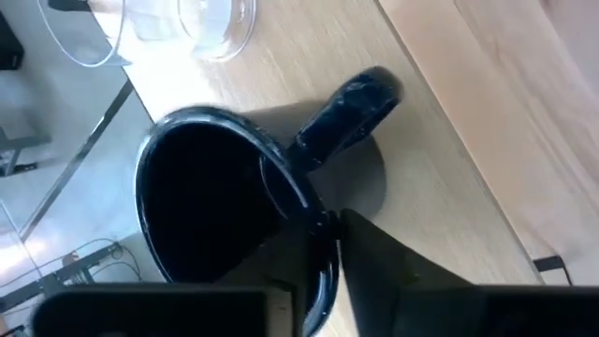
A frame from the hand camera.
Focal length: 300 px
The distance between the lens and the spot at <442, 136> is 14 cm.
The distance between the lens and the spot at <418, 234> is 16 cm.
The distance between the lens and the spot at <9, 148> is 261 cm.
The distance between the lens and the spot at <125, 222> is 238 cm.
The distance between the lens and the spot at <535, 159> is 25 cm.
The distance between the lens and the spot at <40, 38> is 229 cm.
